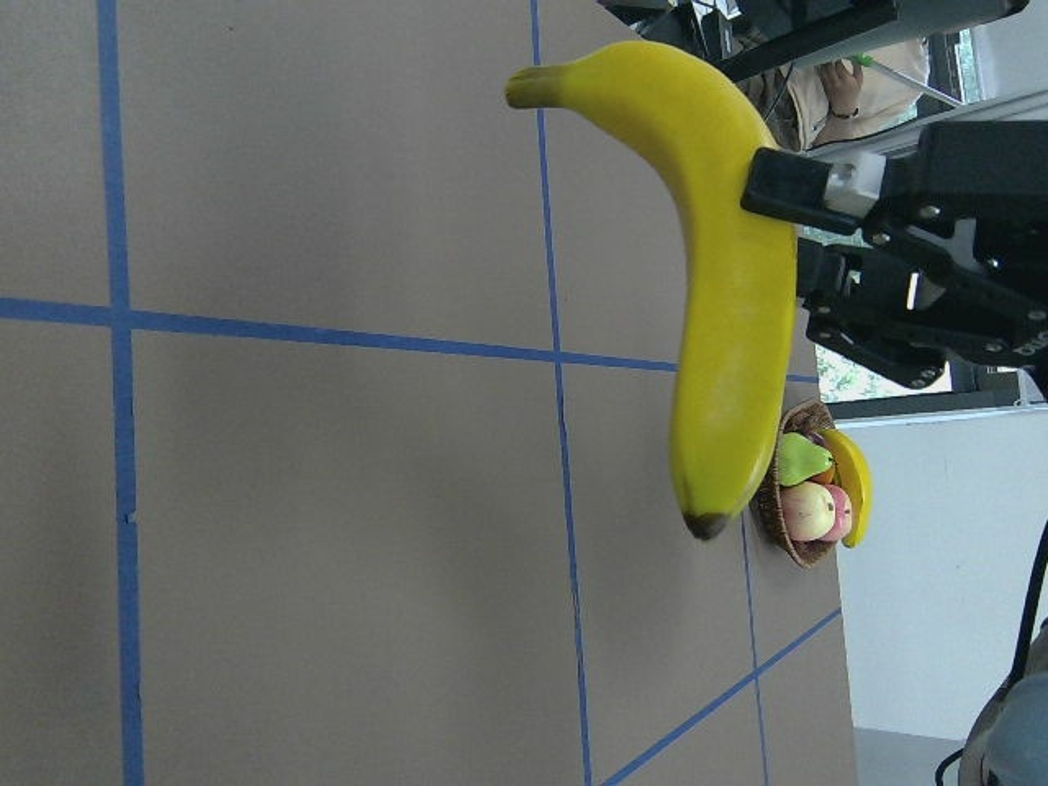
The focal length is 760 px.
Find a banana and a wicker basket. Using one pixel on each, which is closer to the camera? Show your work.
Banana: at (664, 102), depth ~ 31.5 cm
Wicker basket: at (809, 418), depth ~ 116.8 cm
Depths: 31.5 < 116.8
Closer to the camera: banana
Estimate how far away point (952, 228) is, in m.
0.276
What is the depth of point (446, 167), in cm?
60.9
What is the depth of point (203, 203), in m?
0.437
